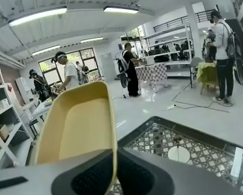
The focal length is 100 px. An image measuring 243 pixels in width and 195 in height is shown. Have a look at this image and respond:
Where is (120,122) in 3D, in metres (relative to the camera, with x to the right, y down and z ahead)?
(-0.022, 0.488, 1.879)

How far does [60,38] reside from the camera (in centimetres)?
314.2

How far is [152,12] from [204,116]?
4302 millimetres

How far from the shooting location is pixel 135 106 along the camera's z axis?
2.36 meters

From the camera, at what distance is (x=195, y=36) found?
2658mm

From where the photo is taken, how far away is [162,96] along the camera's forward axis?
2.46 metres

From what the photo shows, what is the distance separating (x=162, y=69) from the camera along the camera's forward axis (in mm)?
2713

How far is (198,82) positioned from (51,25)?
4.32 metres

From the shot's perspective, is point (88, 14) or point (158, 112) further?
point (88, 14)

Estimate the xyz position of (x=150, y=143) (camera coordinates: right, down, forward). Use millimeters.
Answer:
(152, 239, 479)

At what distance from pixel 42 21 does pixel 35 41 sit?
127.7cm

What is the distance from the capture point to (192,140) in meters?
0.41

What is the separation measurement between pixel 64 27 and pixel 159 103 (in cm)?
388.3

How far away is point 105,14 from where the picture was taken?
279.7cm

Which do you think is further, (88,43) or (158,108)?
(88,43)

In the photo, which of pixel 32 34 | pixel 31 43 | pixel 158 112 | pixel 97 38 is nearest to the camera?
pixel 158 112

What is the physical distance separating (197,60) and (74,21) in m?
4.00

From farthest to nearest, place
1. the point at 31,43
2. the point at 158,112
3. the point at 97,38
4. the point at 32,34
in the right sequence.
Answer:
the point at 97,38, the point at 31,43, the point at 32,34, the point at 158,112

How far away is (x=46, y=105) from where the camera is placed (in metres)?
1.25

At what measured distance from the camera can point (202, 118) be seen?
4.327 feet

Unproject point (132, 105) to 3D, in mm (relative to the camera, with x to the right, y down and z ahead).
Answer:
(278, 187, 2450)

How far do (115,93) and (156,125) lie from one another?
3.11 metres

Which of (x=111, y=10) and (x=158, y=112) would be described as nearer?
(x=158, y=112)
